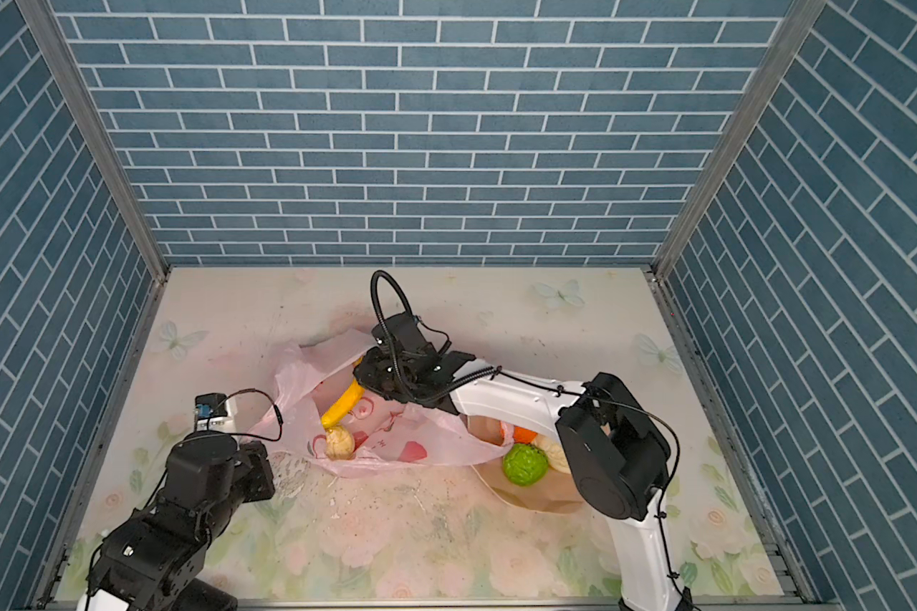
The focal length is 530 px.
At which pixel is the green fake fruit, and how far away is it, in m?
(525, 465), 0.861 m
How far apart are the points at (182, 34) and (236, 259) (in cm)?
51.3
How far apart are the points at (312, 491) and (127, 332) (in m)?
0.566
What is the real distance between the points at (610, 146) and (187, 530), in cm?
97.3
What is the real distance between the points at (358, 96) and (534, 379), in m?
0.614
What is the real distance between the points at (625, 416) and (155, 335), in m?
0.935
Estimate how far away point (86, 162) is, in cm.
99.7
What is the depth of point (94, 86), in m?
0.933
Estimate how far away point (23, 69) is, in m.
0.822
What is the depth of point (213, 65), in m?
0.906
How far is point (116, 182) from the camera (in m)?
1.056
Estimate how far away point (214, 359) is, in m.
1.078
